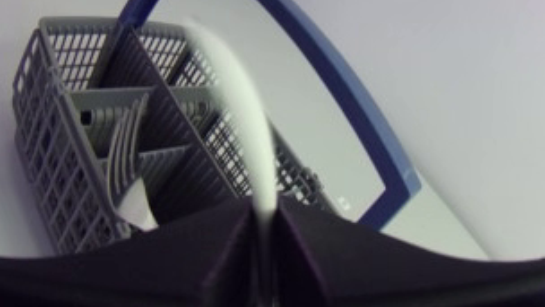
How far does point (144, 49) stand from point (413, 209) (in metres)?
0.489

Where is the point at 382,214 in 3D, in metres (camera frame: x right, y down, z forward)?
(0.047, 0.027, 0.168)

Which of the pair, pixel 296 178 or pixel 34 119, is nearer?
pixel 34 119

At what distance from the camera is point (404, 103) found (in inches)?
28.38

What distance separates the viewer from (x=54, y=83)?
7.88 inches

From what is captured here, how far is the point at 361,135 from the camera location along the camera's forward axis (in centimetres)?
17.0

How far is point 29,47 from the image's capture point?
0.753 feet

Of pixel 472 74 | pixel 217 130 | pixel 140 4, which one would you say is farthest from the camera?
pixel 472 74

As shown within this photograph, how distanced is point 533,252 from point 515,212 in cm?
8.9

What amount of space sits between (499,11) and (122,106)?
0.618 metres

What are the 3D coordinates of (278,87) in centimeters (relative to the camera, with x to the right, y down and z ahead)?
(1.0, -10.0, 61.1)

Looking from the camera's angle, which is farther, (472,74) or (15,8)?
(472,74)

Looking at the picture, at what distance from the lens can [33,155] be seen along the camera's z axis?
234 millimetres

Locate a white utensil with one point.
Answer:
(228, 108)

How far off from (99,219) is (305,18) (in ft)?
0.462

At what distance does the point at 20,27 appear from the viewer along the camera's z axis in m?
0.362

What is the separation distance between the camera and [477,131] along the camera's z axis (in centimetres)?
65.2

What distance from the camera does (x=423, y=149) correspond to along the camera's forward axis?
2.350 ft
